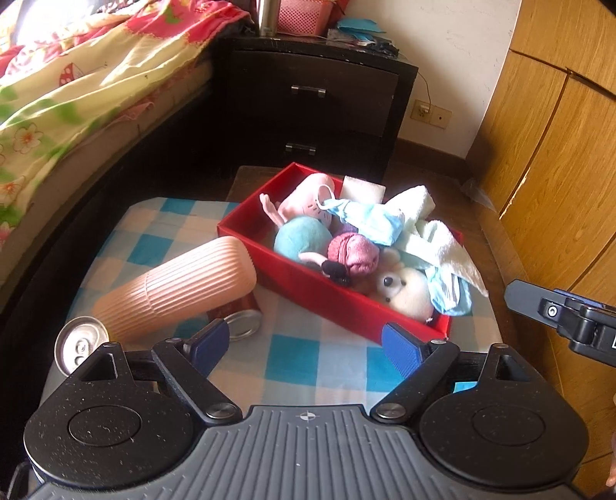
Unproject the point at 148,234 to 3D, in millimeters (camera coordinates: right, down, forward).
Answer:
(-239, -38, 382)

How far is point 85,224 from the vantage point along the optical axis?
34.0 cm

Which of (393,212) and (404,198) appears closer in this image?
(393,212)

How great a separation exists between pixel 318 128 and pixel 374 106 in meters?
0.17

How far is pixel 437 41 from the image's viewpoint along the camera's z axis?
2.566 ft

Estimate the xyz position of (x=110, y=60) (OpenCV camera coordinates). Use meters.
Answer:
(-0.460, -0.464, 0.426)

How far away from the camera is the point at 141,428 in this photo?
0.161 feet

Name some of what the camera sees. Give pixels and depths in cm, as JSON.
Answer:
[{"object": "ribbed cup", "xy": [180, 289], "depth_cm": 23.0}, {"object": "red box", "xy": [308, 284], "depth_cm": 30.3}]

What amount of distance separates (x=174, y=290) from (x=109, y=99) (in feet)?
1.18

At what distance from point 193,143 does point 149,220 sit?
0.37 m

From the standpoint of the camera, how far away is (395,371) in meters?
0.30

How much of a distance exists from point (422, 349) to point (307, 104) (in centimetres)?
75.5

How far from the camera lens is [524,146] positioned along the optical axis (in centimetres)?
69.4

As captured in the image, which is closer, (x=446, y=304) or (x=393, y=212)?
(x=446, y=304)

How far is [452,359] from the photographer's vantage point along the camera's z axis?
0.08 metres

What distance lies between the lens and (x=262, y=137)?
0.80 meters

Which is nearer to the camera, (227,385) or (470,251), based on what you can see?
(227,385)

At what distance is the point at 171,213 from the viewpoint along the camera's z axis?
0.42 meters
